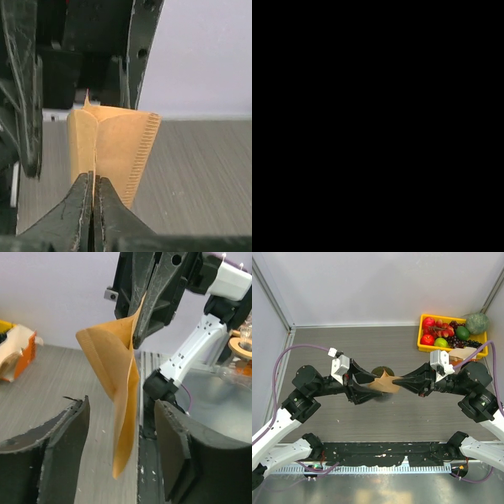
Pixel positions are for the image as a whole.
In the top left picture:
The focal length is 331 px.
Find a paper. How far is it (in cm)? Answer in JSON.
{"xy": [119, 143], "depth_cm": 15.3}
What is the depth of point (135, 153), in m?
0.160
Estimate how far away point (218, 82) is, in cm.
90.5
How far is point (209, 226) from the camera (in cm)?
63.2
